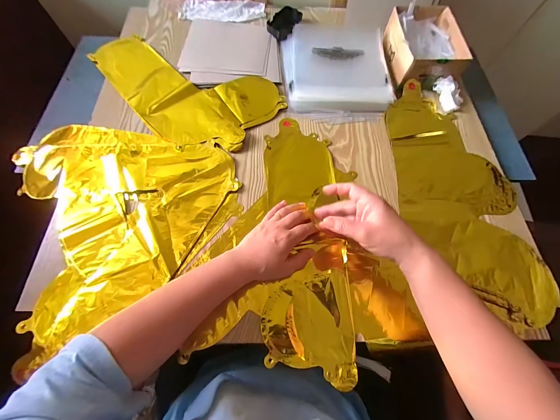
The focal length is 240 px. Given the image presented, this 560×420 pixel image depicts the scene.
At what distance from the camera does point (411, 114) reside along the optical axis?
50.8 cm

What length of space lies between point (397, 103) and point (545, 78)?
129.0 centimetres

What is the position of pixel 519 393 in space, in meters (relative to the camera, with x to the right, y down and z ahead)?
(0.218, 0.167, 0.220)

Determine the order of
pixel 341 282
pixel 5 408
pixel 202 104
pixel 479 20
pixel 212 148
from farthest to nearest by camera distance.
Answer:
pixel 479 20
pixel 202 104
pixel 212 148
pixel 341 282
pixel 5 408

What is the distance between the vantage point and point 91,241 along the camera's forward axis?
376mm

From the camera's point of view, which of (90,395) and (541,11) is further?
(541,11)

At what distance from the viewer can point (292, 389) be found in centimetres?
36.8

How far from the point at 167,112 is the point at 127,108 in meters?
0.091

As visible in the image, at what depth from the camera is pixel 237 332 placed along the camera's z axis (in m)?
0.337

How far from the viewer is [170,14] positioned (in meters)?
0.640

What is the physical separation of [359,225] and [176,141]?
1.225 feet

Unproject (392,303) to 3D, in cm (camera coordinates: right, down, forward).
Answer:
(19.1, 15.9, 41.1)

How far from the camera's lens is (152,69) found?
0.549 meters

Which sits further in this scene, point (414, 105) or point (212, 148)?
point (414, 105)

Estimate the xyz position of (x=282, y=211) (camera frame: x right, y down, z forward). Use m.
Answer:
(0.005, 0.003, 0.387)

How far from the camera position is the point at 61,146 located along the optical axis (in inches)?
18.33

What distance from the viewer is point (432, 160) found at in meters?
0.468

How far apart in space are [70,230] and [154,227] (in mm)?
130

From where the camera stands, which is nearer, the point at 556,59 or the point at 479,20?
the point at 479,20

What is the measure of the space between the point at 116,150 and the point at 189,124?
142 millimetres

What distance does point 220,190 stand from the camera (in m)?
0.425

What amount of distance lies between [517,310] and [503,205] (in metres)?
0.179

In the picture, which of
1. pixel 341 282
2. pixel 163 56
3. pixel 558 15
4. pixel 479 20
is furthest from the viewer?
pixel 558 15
